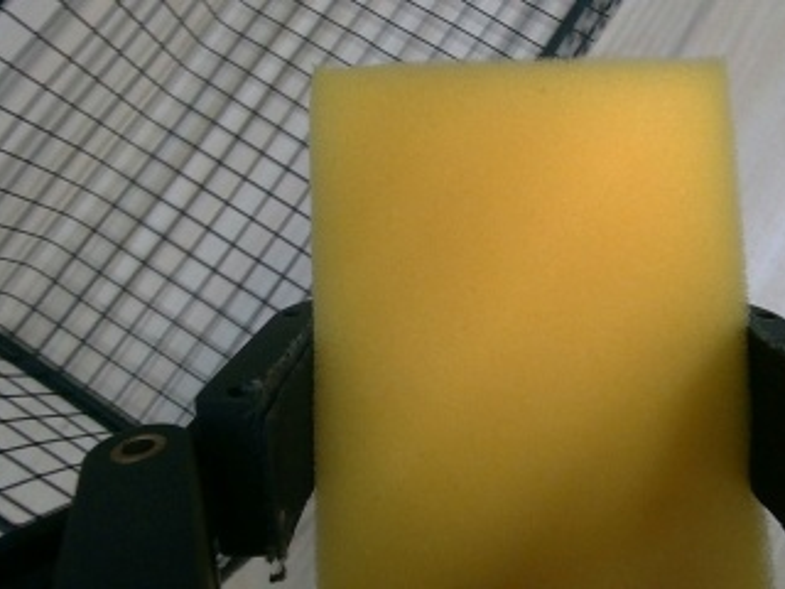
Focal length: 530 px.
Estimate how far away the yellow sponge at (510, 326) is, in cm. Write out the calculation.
Physical size ≈ 6.5 cm
Edges: (317, 329), (743, 324)
Apparent size = √((743 - 317)² + (329 - 324)²) = 426 px
Depth = focal length · physical size / apparent size = 530 · 6.5 / 426 = 8.1 cm
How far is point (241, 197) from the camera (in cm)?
22.5
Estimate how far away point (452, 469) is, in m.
0.078
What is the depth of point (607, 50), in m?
0.232
